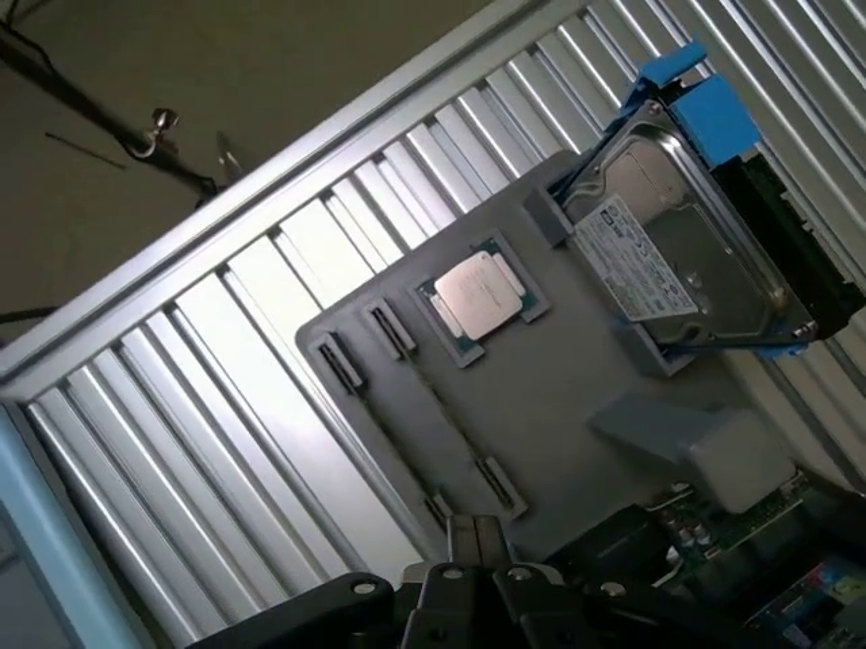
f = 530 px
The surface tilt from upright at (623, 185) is 1 degree.
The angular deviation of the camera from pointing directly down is 3 degrees.
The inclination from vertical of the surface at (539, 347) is 90 degrees.
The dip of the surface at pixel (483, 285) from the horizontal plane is 1 degree.
